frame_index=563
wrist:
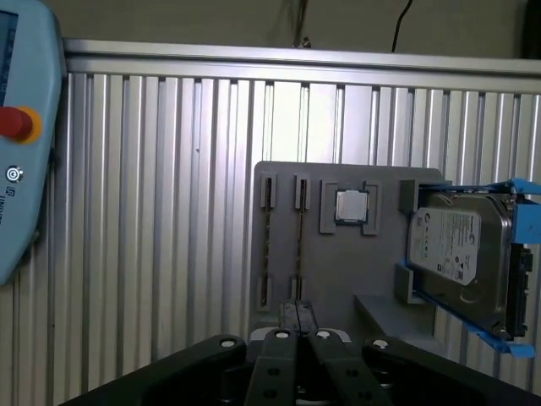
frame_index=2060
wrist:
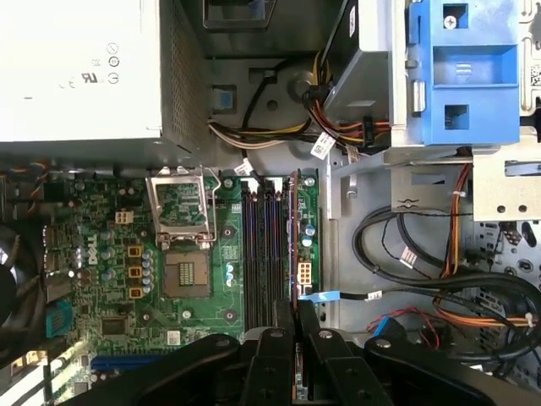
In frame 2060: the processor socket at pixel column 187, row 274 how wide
around 0.040 meters

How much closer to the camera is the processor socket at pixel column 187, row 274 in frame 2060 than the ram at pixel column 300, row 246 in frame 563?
0.065 meters

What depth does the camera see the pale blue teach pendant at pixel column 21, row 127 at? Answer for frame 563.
around 0.313 meters

